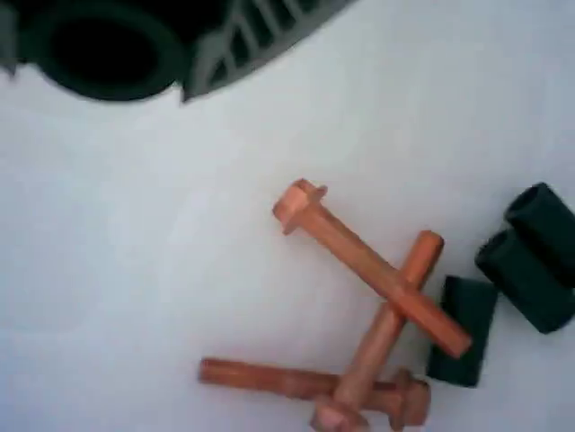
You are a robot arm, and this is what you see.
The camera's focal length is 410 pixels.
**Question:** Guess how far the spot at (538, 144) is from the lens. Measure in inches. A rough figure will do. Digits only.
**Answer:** 10

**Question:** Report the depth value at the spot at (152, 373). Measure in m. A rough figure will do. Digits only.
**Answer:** 0.25

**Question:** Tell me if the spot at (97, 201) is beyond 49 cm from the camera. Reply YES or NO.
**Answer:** NO

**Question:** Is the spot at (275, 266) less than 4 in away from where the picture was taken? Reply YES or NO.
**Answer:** NO

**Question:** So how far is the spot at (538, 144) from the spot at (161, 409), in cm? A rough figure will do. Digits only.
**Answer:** 29

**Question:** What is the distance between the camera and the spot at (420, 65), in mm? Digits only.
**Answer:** 261

